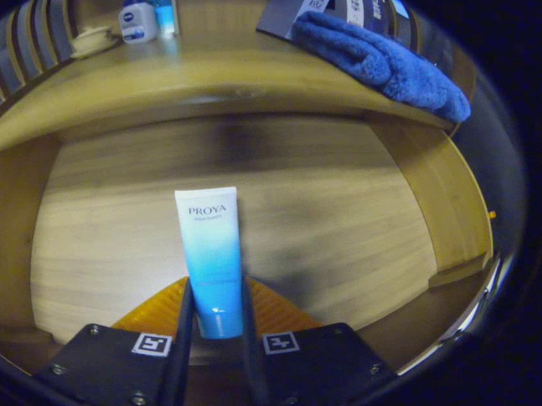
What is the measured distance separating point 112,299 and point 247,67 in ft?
0.77

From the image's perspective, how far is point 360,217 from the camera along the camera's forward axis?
20.8cm

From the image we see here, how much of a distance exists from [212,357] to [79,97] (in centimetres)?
24.8

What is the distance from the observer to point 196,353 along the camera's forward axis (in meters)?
0.11

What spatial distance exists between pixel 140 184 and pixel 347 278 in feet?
0.72

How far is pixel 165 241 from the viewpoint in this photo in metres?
0.15

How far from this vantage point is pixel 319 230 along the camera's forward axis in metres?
0.19

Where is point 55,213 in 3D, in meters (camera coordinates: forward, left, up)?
(0.135, 0.221, -0.014)

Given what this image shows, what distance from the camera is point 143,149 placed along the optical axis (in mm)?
199

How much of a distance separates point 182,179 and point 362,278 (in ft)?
0.67

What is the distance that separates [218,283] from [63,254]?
0.16 meters

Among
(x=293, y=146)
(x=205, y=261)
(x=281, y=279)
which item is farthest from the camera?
(x=293, y=146)

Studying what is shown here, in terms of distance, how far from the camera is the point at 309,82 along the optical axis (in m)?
0.12

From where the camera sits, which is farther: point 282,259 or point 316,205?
point 316,205

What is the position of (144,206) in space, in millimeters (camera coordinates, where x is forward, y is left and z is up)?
(166, 113, -3)

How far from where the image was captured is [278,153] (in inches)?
9.02

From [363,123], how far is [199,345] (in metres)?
0.39

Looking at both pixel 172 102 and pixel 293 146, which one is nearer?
pixel 172 102

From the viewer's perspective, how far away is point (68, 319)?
0.09 metres

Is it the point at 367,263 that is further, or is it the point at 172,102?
the point at 367,263

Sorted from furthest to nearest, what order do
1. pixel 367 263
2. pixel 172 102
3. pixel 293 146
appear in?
pixel 293 146
pixel 367 263
pixel 172 102

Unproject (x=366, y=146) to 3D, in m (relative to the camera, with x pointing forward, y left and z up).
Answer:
(0.273, -0.141, 0.089)

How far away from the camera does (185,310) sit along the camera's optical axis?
0.300ft
